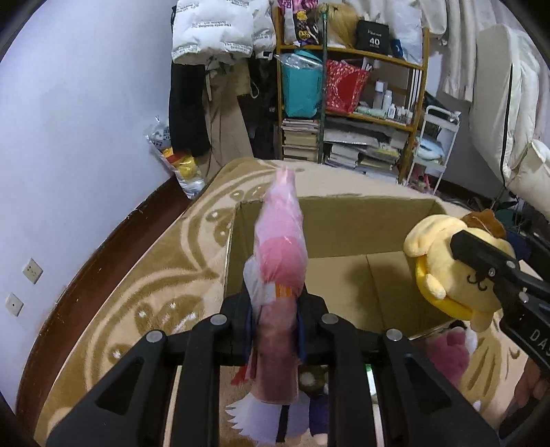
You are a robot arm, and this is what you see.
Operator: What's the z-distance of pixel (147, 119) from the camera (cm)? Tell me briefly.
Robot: Relative to the camera, pixel (147, 119) sits at a depth of 82.5 cm.
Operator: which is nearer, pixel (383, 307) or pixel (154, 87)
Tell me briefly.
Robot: Between pixel (154, 87) and pixel (383, 307), the nearer to the camera turns out to be pixel (383, 307).
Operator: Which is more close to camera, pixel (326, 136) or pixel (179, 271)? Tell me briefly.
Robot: Checking pixel (326, 136) against pixel (179, 271), the one with less depth is pixel (179, 271).
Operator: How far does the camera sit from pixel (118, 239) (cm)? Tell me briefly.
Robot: In camera coordinates, pixel (118, 239) has a depth of 86.5 cm.
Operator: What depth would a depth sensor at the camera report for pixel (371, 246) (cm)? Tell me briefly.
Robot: The camera sees pixel (371, 246) at a depth of 26.5 cm.
